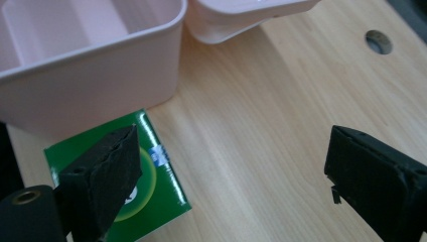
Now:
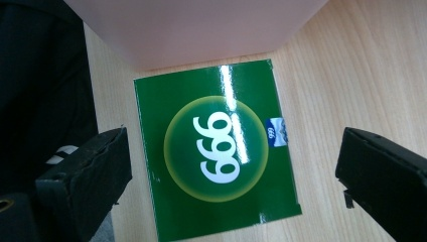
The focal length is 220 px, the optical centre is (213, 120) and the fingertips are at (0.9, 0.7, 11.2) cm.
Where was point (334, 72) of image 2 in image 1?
[220, 101]
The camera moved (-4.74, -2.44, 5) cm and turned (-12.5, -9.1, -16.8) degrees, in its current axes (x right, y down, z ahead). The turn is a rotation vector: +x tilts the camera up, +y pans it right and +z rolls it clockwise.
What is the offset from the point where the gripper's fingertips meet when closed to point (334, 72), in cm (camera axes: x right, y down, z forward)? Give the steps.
Match in image 1: (220, 101)
Lens distortion: small
With the camera's turn undone = (220, 101) rotated by (12.5, 9.1, 16.8) degrees = (269, 59)
Parallax in x = 269 - 334 = -65 px
Pixels from centre = 269 - 213 = 56 px
Depth = (focal length · move right - pixels from centre · move ahead) / parallax = (220 · (-4.74) - 56 · 5) / (-65) = (-1042.8 - 280) / (-65) = -1322.8 / (-65) = 20.4 cm
Right of the camera ≈ 11.4 cm
Down from the camera ≈ -4.5 cm
Offset = (right, down, depth) - fingertips = (11.4, -4.5, 20.4) - (0.9, 0.7, 11.2) = (10.5, -5.2, 9.2) cm
Would closing now pinch that exact spot? no
